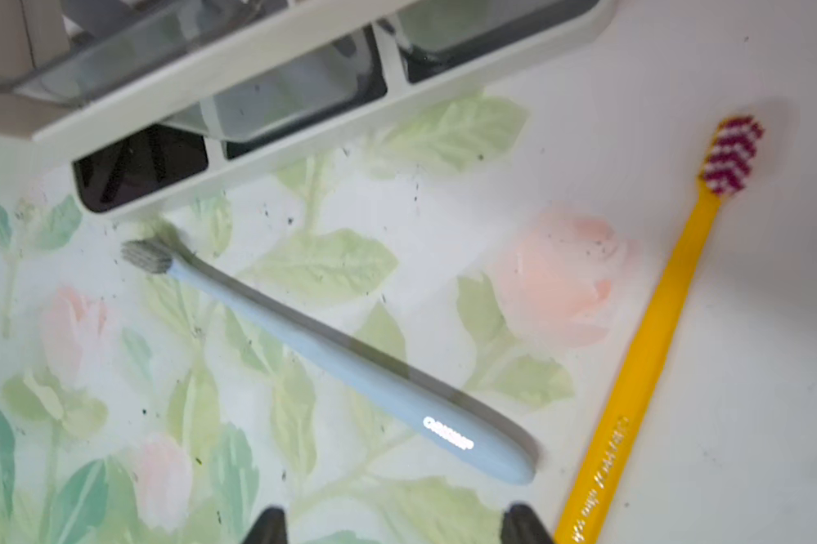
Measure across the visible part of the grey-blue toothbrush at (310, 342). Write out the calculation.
True size ≈ 18.8 cm
Endpoints: (138, 240), (533, 475)
Size in the image = √((533 − 138)² + (475 − 240)²) = 460 px
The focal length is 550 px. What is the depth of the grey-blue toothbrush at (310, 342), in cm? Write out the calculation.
Depth = focal length × true size ÷ size in the image = 550 × 18.8 ÷ 460 = 22.5 cm
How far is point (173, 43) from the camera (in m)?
0.127
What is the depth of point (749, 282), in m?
0.177
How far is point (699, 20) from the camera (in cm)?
18.4
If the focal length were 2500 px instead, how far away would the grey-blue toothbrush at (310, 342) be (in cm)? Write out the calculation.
Depth = focal length × true size ÷ size in the image = 2500 × 18.8 ÷ 460 = 102.2 cm
